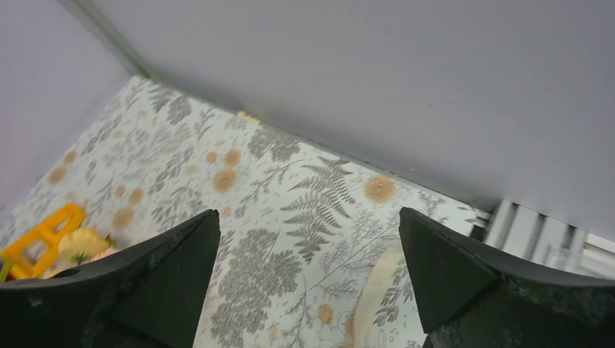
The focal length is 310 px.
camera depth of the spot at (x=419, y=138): 36.6 centimetres.
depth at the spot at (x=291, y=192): 45.6 centimetres.
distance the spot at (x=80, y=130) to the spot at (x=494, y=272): 75.5 centimetres.
